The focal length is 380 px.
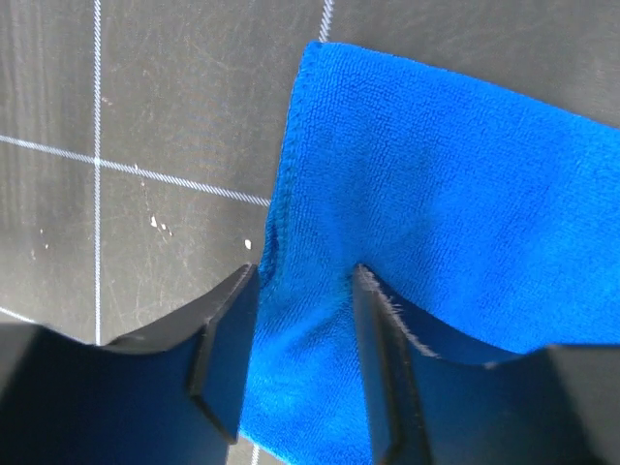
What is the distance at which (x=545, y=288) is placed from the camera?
0.124 m

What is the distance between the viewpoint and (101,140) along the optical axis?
0.179m

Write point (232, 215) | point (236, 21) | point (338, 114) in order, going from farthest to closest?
point (232, 215) → point (236, 21) → point (338, 114)

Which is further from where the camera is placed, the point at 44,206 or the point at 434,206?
the point at 44,206

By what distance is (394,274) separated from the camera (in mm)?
136

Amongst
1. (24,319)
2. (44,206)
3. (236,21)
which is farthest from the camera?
(24,319)

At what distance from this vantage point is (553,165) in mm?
117

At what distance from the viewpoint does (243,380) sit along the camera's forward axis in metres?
0.122

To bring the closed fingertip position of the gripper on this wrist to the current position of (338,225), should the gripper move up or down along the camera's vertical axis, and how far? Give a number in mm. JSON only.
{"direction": "up", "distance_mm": 20}

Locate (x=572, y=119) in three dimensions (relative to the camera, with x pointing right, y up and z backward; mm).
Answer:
(80, 35, -116)

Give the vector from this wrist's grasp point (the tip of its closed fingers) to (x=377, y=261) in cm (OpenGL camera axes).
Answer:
(2.6, 0.8, 1.3)

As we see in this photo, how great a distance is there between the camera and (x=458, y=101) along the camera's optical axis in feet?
0.389

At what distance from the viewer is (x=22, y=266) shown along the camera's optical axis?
0.719ft

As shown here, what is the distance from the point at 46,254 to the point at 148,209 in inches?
3.15

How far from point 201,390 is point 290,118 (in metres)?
0.089

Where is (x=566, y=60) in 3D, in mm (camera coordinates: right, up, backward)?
(79, 53, -116)

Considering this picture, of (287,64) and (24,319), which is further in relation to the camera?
(24,319)

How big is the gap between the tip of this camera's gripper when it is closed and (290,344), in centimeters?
2.7

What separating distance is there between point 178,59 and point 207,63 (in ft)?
0.046

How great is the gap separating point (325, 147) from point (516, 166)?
6.1cm

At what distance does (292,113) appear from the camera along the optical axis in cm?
12.8

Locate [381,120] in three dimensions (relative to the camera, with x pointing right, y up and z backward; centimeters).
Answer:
(2.3, 3.6, -12.3)

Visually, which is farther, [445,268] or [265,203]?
[265,203]

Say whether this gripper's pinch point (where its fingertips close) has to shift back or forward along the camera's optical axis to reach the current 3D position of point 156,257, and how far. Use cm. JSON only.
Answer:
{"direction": "forward", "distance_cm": 3.6}

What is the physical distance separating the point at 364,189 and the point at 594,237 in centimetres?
7.3

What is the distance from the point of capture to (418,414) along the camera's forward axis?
65 millimetres

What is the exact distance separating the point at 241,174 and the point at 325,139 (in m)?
0.048
